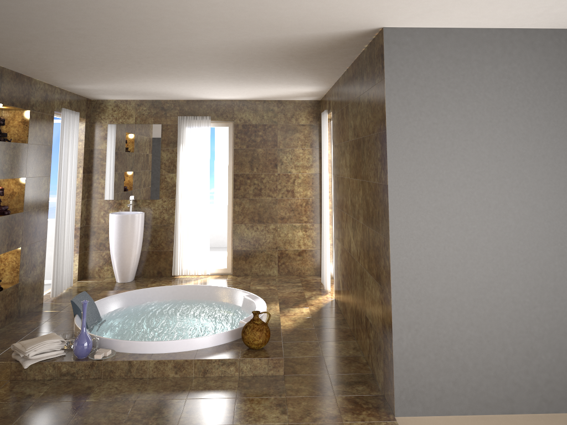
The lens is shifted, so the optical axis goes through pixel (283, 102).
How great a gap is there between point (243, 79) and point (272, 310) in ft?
7.93

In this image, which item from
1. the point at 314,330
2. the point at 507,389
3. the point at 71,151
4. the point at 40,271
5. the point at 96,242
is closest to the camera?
the point at 507,389

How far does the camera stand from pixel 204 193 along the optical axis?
22.4 feet

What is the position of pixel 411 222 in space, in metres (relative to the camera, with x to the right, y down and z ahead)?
(0.84, 0.78, 3.14)

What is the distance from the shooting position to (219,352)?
12.1 feet

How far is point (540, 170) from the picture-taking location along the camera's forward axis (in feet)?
10.5

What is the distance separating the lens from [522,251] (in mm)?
3138

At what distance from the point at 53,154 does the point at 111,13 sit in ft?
14.3

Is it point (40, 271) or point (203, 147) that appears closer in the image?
point (40, 271)

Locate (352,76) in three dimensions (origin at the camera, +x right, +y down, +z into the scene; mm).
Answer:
(645, -245, 4439)

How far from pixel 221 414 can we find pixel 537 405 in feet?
6.55

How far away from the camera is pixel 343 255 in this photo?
16.2 feet

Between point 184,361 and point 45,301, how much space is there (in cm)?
281

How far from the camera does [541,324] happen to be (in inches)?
121

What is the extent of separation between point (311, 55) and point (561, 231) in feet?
7.43

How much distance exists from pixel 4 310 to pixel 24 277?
1.38 ft

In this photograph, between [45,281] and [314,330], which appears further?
[45,281]

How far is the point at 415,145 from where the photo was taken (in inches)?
126

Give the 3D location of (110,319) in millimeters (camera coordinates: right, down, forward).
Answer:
(-1662, 2081, 4596)

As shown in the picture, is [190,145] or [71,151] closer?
[71,151]

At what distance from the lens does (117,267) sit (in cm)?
633

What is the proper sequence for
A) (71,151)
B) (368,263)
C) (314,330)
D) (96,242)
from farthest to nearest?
(96,242) > (71,151) > (314,330) > (368,263)

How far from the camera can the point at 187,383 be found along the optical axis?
3443 mm
